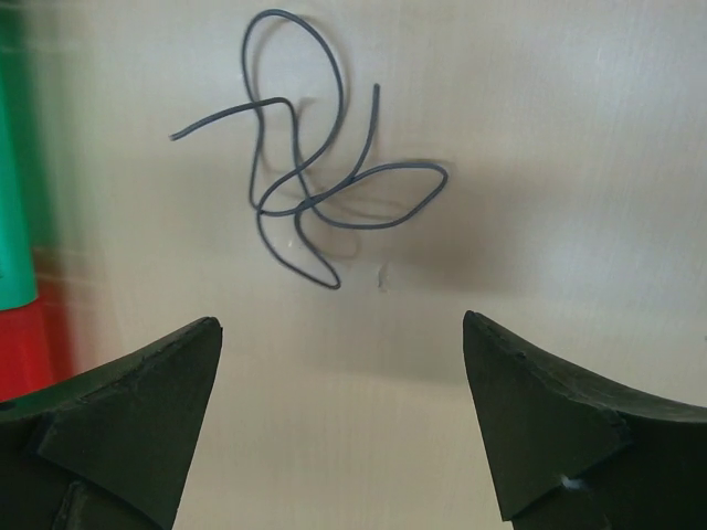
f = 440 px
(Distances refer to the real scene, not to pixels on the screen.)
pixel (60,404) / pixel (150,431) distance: 2.7 cm
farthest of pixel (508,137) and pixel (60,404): pixel (508,137)
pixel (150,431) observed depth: 9.9 cm
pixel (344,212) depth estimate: 17.9 cm
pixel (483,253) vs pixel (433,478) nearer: pixel (483,253)
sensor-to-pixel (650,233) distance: 16.1 cm
